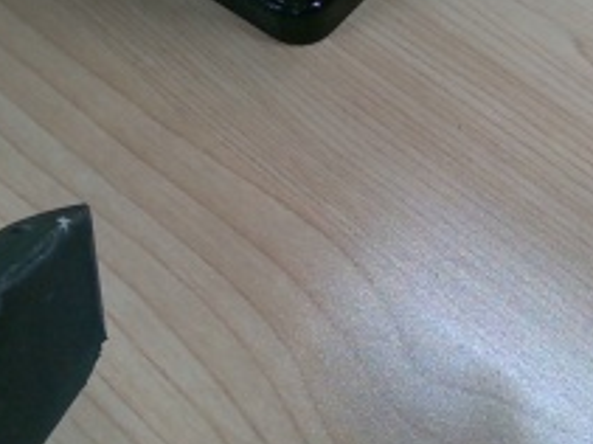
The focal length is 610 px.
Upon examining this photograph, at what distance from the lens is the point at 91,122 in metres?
0.175

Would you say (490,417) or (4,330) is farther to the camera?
(490,417)

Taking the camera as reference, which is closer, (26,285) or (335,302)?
(26,285)

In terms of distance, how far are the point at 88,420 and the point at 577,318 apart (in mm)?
117

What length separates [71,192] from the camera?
167 millimetres

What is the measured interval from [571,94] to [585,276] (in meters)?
0.055

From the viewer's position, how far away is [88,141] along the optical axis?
0.566 feet

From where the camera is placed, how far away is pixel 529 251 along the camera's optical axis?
0.501 ft

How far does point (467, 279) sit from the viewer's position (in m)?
0.151

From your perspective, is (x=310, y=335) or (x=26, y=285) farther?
(x=310, y=335)

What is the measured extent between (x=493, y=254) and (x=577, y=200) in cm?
2.8

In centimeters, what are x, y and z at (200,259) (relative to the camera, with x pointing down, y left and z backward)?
(0.9, 2.4, -15.7)

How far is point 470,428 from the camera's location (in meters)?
0.138

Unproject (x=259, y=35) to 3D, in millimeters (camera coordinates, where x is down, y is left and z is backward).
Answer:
(-57, 11, -184)

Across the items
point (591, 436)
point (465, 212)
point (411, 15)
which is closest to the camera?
point (591, 436)

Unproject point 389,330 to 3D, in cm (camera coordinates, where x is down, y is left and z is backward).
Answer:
(2.6, -2.3, -14.7)

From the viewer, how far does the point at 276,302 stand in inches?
5.97

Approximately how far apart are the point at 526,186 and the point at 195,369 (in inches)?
3.80

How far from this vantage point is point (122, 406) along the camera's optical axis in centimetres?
14.4

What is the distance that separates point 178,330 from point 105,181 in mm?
47

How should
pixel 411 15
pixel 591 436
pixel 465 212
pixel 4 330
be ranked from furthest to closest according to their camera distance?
pixel 411 15, pixel 465 212, pixel 591 436, pixel 4 330

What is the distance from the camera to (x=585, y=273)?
149mm

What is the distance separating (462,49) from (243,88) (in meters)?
0.066
